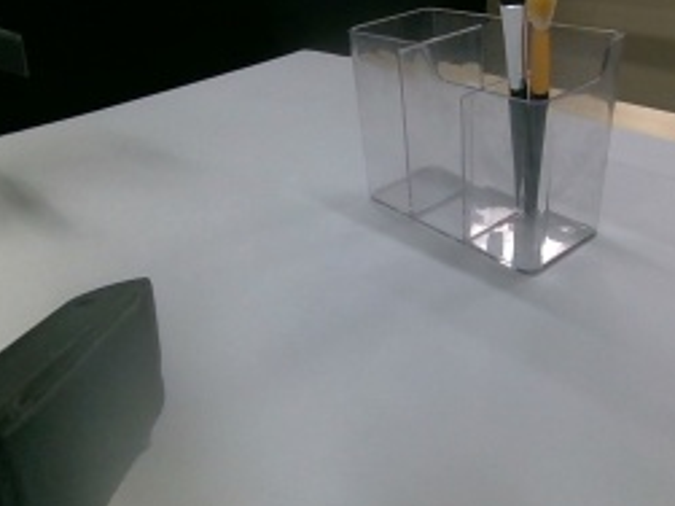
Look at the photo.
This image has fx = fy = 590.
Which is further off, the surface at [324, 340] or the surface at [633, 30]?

The more distant is the surface at [633, 30].

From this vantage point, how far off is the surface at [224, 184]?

Around 406 millimetres.

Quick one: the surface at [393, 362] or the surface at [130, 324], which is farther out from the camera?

The surface at [393, 362] is farther.

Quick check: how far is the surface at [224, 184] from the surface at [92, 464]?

My estimate is 350 millimetres.

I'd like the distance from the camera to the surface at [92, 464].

About 66 millimetres from the camera.

